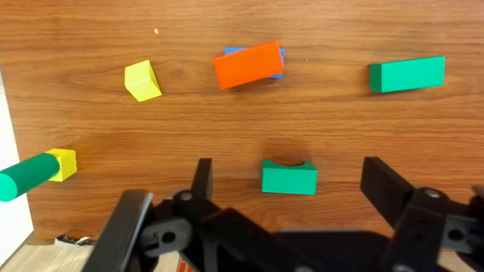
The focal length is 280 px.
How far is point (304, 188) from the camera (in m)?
0.313
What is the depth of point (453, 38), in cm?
29.7
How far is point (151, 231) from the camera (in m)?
0.107
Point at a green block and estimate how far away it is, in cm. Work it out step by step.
Position in the image: (412, 74)
Edge pixels: (406, 60), (409, 89)
Span in pixels = sqrt((409 - 406)^2 + (89 - 60)^2) = 29 px
Actual span ≈ 2.9 cm
Depth = focal length * actual span / span in pixels = 280 * 2.9 / 29 = 28.0 cm
